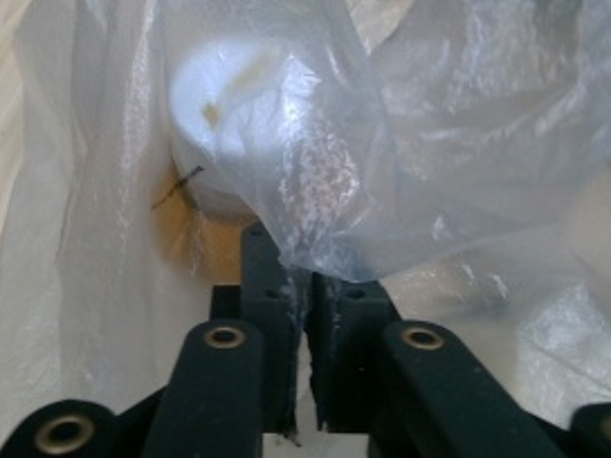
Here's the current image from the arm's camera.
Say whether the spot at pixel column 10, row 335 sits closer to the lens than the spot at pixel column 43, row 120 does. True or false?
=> True
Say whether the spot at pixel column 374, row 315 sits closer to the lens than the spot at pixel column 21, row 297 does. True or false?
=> True
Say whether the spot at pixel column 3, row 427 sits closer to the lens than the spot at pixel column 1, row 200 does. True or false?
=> True
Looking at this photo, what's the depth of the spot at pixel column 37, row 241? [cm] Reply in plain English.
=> The spot at pixel column 37, row 241 sits about 25cm away.
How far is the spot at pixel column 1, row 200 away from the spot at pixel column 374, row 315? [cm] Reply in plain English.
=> Just about 25cm.
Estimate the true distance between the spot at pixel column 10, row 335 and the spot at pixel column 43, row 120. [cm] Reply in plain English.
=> roughly 13cm
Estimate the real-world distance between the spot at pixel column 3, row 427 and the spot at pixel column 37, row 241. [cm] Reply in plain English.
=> Straight line: 9cm.
